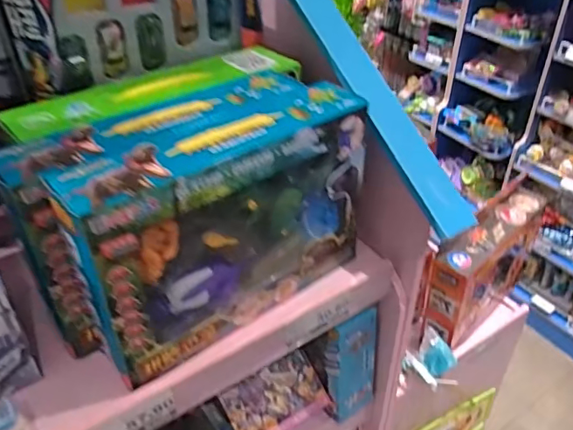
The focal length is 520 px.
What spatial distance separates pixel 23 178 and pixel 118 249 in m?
0.09

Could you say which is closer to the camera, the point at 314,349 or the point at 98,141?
the point at 98,141

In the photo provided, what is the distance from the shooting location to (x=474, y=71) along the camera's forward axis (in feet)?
6.51

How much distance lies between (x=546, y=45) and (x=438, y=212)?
160.7 centimetres

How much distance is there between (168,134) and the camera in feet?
1.57

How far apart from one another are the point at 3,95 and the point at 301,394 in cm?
52.7

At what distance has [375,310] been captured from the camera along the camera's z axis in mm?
685

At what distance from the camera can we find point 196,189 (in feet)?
1.43

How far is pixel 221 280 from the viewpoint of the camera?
1.675 ft

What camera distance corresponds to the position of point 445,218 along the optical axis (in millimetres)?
552

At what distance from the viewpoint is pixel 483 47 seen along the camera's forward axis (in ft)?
6.52

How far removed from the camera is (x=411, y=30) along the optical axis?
8.097 ft

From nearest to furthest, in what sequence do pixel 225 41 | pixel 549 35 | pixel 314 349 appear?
pixel 225 41 → pixel 314 349 → pixel 549 35

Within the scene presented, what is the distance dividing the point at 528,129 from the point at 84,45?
5.613 feet

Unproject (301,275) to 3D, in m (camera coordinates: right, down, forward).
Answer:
(0.018, 0.069, 0.590)

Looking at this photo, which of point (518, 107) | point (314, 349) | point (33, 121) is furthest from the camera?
point (518, 107)

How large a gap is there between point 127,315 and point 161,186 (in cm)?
11.9

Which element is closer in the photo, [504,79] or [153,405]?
[153,405]

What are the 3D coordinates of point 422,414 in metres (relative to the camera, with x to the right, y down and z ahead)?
(0.231, 0.339, 0.874)

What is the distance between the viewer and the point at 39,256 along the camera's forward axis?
1.519 feet

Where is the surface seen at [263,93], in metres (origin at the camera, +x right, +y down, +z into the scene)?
(-0.024, -0.127, 0.550)

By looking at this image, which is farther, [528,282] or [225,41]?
[528,282]

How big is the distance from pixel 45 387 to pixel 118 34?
0.38 m
